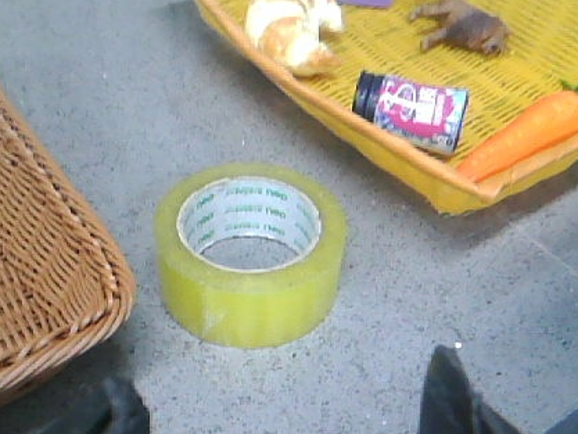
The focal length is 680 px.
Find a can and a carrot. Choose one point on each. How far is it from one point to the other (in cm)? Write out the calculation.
Can: pixel (410, 110), depth: about 47.7 cm
Carrot: pixel (527, 133), depth: about 47.6 cm
Gap in the image plane: about 8.2 cm
Depth gap = 47.7 - 47.6 = 0.1 cm
Distance = sqrt(gap in the image plane^2 + depth gap^2) = sqrt(8.2^2 + 0.1^2) = 8.2 cm
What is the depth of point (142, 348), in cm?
38.1
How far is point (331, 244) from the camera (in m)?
0.380
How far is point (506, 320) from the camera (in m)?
0.410
